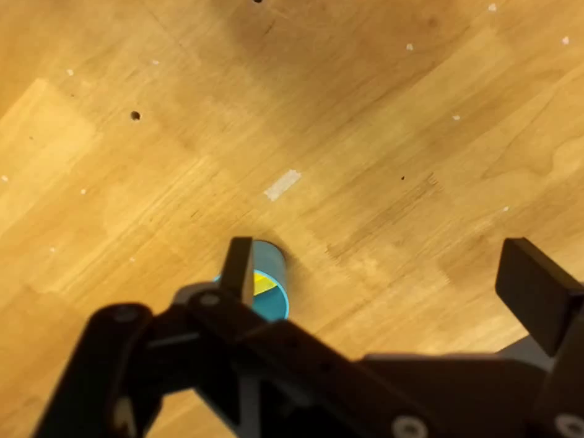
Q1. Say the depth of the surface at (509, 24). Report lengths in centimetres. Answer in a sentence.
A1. The camera sees the surface at (509, 24) at a depth of 39.3 centimetres.

